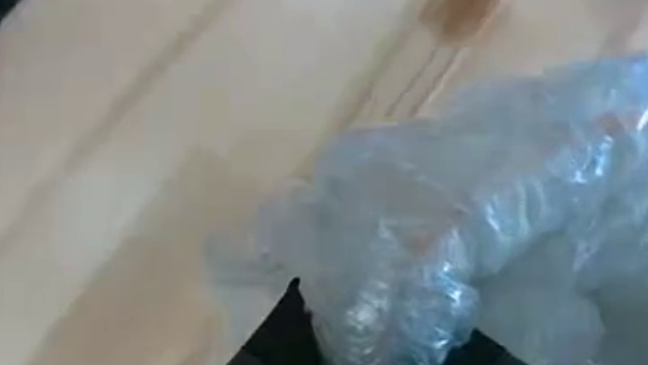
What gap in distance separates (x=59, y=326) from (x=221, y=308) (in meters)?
0.07

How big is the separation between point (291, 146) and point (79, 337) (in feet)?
0.40

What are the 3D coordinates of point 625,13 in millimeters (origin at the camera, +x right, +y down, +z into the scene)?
(173, -97, 337)

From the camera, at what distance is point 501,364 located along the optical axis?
70 mm

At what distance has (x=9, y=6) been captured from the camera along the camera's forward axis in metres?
0.24

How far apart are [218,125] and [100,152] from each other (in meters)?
0.05

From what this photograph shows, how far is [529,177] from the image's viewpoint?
9.3cm

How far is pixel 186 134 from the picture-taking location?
0.839ft

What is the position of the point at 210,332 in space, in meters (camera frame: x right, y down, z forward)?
(-0.049, 0.065, 0.246)

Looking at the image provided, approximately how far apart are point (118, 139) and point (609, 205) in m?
0.20

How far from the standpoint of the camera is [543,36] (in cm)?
31.9

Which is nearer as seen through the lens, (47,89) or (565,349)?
(565,349)

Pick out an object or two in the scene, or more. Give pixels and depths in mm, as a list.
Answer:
- bubble wrap (396, 308): 75 mm

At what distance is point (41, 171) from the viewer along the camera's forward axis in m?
0.23

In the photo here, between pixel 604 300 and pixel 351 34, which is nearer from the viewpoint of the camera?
pixel 604 300

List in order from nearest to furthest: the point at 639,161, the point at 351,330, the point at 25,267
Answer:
the point at 351,330 < the point at 639,161 < the point at 25,267

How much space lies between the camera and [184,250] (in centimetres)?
24.9

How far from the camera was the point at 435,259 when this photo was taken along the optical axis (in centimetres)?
7.7
